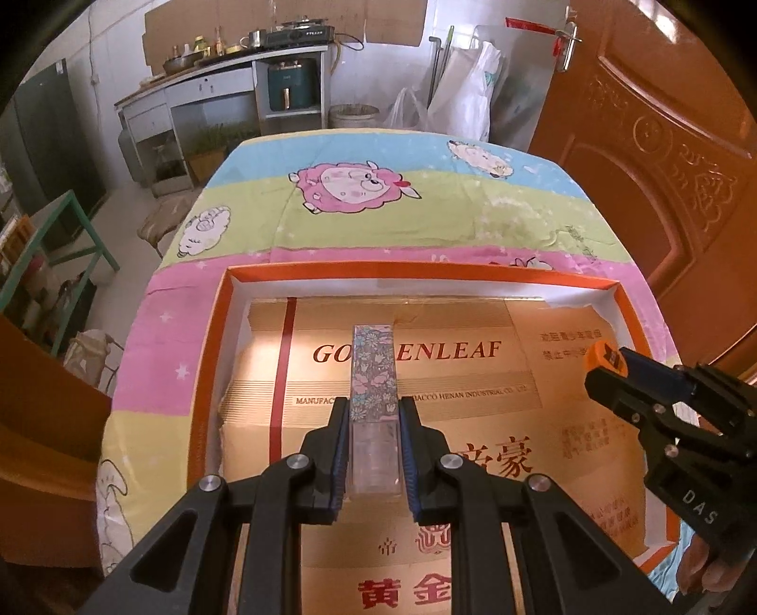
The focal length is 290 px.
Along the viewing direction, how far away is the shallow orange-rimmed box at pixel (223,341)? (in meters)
Depth: 0.148m.

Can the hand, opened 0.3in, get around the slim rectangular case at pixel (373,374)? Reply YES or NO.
NO

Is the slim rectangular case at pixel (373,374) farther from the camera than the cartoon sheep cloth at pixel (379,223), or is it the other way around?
The cartoon sheep cloth, it's more distant.

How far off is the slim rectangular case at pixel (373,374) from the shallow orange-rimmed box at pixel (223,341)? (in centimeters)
Roughly 9.0cm.

